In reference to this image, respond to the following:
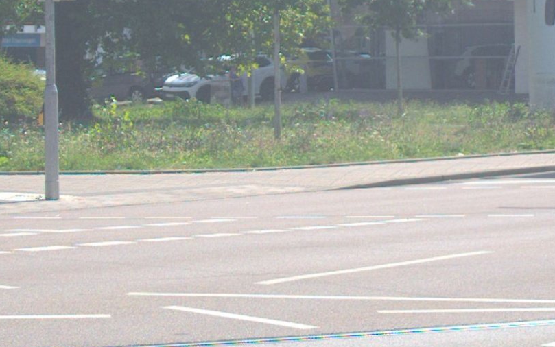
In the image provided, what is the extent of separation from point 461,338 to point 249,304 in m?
1.90

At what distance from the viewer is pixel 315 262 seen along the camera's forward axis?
54.9 feet

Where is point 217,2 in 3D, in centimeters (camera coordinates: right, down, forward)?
(-141, -401, 5537)

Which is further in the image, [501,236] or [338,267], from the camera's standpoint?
[501,236]

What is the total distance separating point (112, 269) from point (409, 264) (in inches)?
81.7

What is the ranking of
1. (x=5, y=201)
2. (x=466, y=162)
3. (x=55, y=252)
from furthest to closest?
(x=466, y=162), (x=5, y=201), (x=55, y=252)

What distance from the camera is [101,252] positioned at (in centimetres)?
1813

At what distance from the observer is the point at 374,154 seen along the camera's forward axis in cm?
3344

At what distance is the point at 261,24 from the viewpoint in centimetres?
5610

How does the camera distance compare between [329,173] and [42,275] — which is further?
[329,173]

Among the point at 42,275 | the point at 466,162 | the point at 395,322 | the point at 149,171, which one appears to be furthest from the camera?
the point at 466,162

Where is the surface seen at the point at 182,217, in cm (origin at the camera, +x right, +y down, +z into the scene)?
(-92, 42, 2300)

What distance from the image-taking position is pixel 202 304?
1412cm

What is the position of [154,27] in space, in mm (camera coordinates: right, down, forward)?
(-2823, -3327, 53762)

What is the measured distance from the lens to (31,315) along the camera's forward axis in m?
13.6

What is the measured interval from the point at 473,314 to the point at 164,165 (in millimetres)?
17464

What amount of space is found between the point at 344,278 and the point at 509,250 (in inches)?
101

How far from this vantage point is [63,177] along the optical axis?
28921 millimetres

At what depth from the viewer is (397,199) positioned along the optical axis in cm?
2575

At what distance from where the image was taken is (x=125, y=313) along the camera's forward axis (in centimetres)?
1374

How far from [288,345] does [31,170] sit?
17.8 meters

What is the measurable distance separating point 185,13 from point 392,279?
39.0 meters

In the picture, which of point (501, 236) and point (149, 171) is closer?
point (501, 236)
